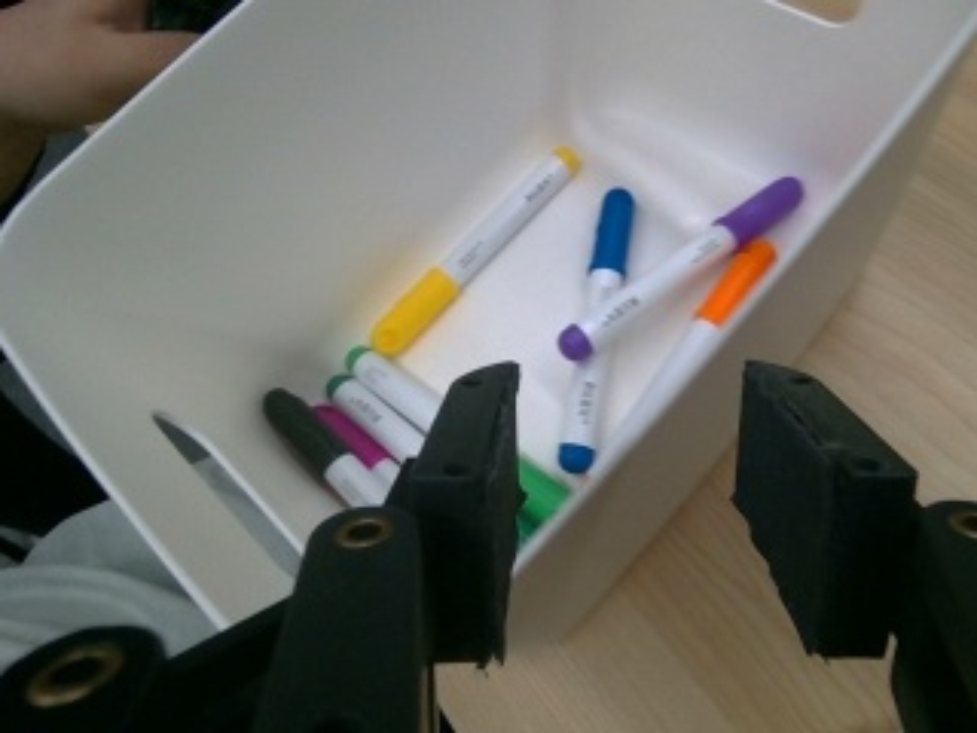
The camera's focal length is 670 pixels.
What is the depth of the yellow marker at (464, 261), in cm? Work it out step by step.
Actual size ≈ 13.5 cm
Edge pixels: (377, 349), (573, 153)
Size in pixels = √((573 − 377)² + (349 − 153)²) = 277 px
Distance from the camera = focal length × actual size / size in pixels = 670 × 13.5 / 277 = 32.7 cm
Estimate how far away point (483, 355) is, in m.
0.30
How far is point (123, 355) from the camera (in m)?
0.21
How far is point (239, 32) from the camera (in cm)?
21.2
